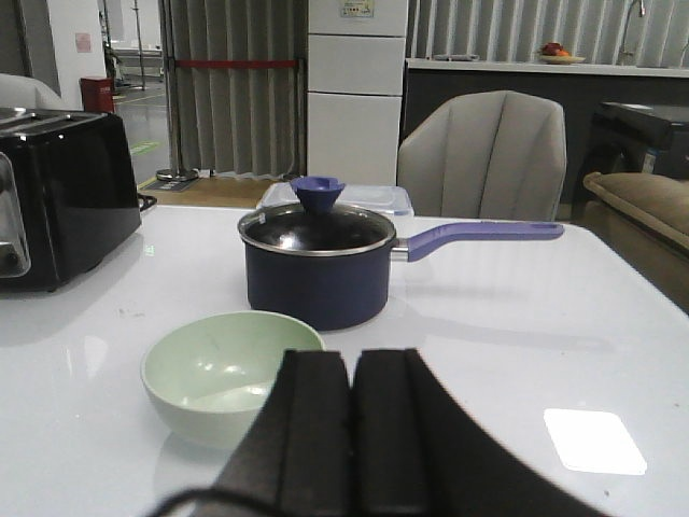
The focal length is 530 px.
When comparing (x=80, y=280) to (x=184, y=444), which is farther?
(x=80, y=280)

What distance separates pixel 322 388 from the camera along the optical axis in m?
0.099

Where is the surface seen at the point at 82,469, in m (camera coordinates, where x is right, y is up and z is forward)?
(-0.178, -0.154, 0.369)

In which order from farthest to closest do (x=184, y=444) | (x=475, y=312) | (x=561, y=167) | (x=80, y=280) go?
(x=561, y=167) → (x=80, y=280) → (x=475, y=312) → (x=184, y=444)

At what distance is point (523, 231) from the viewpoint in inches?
22.26

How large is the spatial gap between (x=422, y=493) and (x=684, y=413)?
1.544ft

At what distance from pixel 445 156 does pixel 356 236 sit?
115.1 cm

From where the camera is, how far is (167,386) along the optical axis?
17.08 inches

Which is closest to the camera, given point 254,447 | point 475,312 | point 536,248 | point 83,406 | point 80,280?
point 254,447

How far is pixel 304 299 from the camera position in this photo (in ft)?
1.750

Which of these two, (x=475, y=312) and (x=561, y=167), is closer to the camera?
(x=475, y=312)

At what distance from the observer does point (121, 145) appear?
739 millimetres

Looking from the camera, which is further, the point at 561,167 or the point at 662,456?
the point at 561,167

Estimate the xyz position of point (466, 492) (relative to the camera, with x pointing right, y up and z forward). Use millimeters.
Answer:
(17, -33, 72)

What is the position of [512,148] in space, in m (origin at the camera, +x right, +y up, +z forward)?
(0.501, 0.285, 1.553)

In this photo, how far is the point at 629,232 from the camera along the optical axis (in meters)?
1.460

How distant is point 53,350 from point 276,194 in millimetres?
349

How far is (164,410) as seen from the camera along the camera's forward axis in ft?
1.177

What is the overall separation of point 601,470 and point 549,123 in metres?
1.264

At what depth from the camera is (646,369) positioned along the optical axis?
1.661 ft

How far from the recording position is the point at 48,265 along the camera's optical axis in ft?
1.940

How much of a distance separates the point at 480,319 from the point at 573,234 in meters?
0.371
